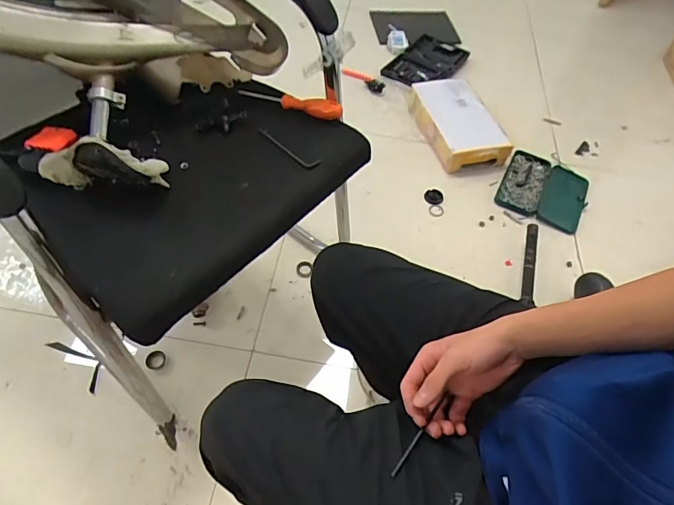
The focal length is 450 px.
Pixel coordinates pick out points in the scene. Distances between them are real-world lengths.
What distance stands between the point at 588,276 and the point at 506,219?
0.910 ft

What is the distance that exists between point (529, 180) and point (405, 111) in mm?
458

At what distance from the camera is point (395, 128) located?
57.15 inches

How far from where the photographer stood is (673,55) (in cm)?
180.9

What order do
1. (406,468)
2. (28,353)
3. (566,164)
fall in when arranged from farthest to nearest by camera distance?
(566,164) → (28,353) → (406,468)

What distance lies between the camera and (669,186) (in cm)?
143.2

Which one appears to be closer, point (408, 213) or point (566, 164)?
point (408, 213)

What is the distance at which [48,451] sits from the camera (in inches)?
33.68

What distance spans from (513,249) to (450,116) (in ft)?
1.563

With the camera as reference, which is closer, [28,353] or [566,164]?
[28,353]

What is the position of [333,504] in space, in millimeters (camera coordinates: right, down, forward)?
(-4, 234, 419)

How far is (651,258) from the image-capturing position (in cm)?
127.2

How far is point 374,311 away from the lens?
0.536 metres

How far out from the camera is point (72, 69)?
2.038 ft

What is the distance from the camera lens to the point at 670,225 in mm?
1345

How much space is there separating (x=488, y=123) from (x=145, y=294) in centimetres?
121.7

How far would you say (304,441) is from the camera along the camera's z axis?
44.3cm

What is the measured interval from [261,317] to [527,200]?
84.3 cm

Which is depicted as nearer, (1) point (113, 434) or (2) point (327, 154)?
(2) point (327, 154)

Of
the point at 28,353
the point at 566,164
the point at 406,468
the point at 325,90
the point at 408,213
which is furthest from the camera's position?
the point at 566,164

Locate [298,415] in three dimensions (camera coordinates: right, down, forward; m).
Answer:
(-0.039, 0.168, 0.464)

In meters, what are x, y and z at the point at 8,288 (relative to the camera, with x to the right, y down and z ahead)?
(-0.763, 0.084, 1.046)

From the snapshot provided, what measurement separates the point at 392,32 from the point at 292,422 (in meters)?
1.668
